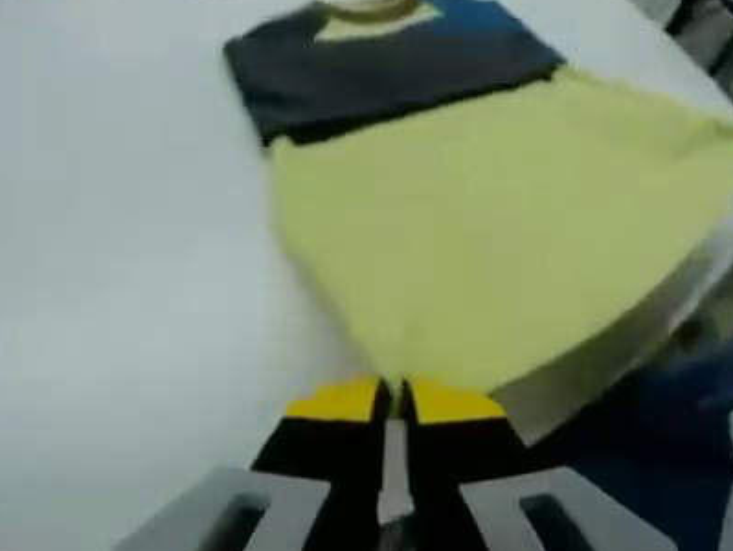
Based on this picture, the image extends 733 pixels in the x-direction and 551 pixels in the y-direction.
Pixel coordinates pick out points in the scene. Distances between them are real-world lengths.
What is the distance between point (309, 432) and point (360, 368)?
0.458 feet

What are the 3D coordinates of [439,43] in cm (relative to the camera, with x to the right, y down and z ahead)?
(7.2, -23.0, 33.5)

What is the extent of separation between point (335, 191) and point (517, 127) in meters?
0.157

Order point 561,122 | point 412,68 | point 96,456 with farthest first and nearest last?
point 412,68 > point 561,122 > point 96,456

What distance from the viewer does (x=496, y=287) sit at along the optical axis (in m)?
0.196

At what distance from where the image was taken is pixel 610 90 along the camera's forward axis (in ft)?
0.958

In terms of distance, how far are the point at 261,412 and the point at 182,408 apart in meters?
0.050

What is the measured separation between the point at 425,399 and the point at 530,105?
0.291 m

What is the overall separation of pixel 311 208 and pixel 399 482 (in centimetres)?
17.8

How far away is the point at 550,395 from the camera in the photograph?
22.3cm

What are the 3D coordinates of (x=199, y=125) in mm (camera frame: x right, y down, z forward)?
(-143, -120, 290)

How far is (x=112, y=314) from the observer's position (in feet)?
0.743

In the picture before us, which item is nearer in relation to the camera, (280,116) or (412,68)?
(280,116)

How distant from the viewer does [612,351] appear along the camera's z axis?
9.23 inches

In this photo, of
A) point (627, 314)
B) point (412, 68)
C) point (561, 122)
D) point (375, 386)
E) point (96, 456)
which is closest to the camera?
point (375, 386)

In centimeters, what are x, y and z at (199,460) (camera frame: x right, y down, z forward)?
(-9.9, 11.3, 19.9)

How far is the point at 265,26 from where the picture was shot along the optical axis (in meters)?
0.337

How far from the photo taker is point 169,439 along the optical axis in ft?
0.661

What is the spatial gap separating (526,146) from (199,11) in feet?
1.330

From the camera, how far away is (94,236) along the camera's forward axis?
9.70 inches

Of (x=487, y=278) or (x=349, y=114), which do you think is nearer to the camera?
(x=487, y=278)

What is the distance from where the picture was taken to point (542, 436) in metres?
0.214

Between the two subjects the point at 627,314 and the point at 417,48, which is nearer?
the point at 627,314
